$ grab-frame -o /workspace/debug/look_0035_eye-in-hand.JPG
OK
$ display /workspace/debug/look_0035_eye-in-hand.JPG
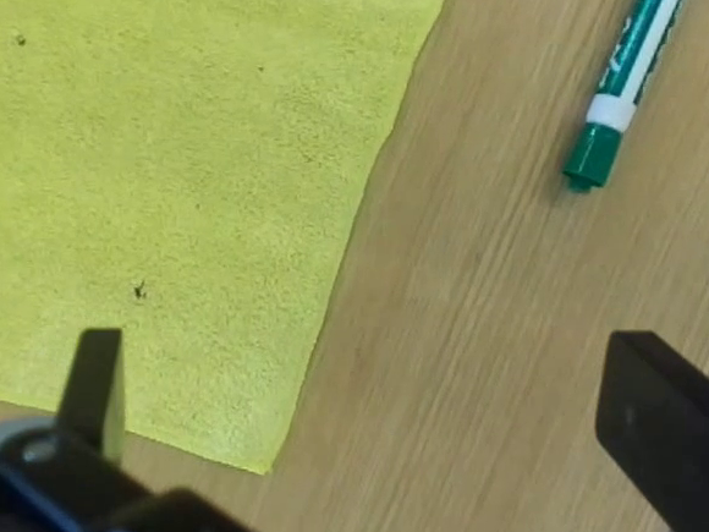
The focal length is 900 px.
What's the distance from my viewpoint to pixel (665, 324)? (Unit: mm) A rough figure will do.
Roughly 420 mm.
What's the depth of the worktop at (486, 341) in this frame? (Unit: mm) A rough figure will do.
401 mm.
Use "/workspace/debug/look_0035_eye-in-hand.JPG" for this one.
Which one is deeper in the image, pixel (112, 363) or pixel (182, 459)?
My answer is pixel (182, 459).
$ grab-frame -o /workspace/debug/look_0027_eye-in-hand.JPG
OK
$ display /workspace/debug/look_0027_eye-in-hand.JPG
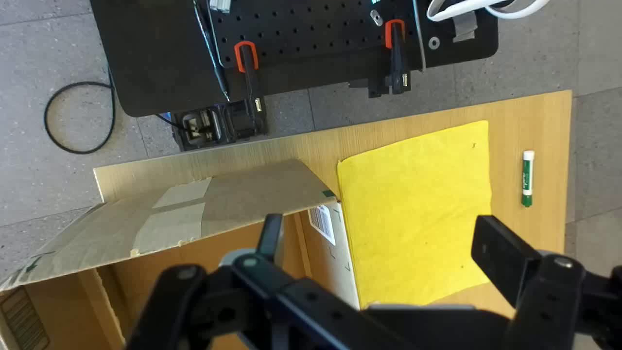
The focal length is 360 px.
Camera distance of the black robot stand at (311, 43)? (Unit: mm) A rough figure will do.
549 mm, roughly.
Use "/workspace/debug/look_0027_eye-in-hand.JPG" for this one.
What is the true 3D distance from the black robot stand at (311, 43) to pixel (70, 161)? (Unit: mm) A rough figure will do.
About 1170 mm apart.
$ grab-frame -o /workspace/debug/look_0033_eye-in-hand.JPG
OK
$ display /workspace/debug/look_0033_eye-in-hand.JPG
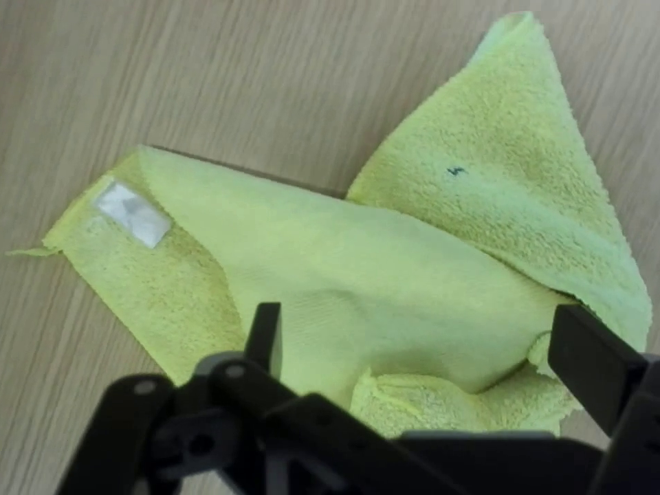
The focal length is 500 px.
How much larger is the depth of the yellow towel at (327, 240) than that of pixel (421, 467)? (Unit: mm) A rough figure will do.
About 126 mm.
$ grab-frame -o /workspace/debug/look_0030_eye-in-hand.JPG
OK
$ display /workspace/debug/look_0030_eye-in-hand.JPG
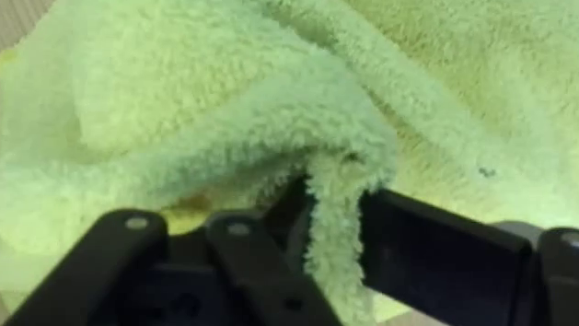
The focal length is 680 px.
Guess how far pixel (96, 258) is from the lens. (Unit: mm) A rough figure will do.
About 113 mm from the camera.
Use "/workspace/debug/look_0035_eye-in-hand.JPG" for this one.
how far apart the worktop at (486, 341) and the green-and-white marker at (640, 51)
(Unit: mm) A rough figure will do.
The distance is about 134 mm.
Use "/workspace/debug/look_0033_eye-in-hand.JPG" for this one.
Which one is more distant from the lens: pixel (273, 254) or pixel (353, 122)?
It's pixel (353, 122).
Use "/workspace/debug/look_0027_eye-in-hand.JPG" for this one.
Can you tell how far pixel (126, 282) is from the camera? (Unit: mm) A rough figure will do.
Around 609 mm.
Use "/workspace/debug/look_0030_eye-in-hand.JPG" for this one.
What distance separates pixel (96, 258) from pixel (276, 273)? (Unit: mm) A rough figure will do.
Straight line: 31 mm.
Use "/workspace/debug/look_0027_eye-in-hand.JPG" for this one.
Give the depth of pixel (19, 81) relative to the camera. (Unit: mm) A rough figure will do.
1217 mm, roughly.
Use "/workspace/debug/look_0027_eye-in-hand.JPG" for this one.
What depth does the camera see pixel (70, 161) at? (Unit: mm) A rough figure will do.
Roughly 1302 mm.
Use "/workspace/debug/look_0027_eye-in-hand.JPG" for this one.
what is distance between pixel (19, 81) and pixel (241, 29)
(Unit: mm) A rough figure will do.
Roughly 1137 mm in a straight line.
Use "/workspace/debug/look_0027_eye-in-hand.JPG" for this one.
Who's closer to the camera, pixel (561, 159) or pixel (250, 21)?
Pixel (250, 21) is in front.
